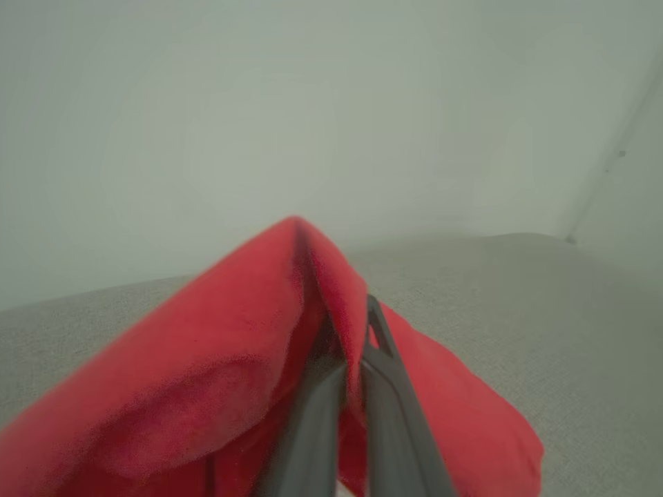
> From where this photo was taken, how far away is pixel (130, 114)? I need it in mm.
It's roughly 356 mm from the lens.
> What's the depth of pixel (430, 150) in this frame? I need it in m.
I'd say 0.567 m.
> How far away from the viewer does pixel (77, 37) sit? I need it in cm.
Pixel (77, 37) sits about 31.4 cm away.
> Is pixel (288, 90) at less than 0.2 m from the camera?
No.
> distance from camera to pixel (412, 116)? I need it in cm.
That's 51.6 cm.
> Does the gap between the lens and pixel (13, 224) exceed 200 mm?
Yes.
